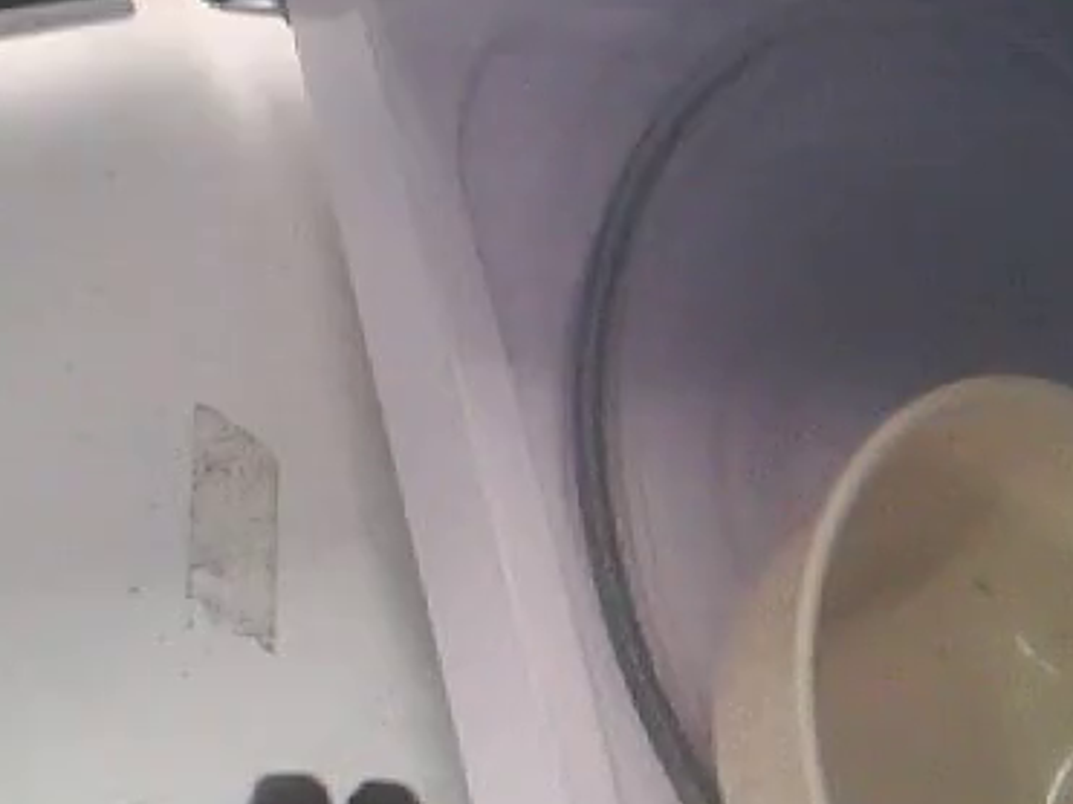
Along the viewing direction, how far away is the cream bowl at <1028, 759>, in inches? 12.5
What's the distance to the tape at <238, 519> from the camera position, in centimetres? 30.5
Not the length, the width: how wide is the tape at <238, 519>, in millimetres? 19
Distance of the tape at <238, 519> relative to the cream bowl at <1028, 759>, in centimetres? 18.2
